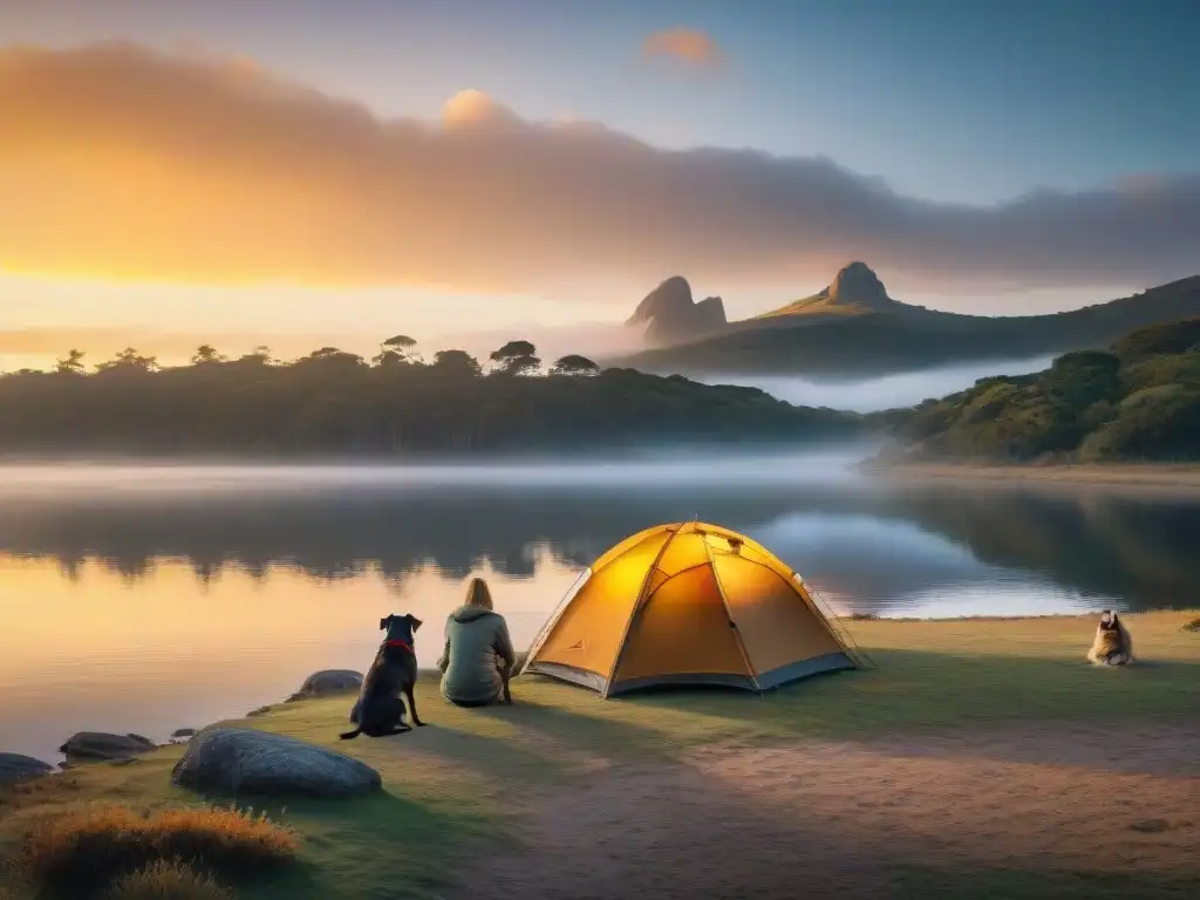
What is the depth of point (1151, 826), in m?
8.18
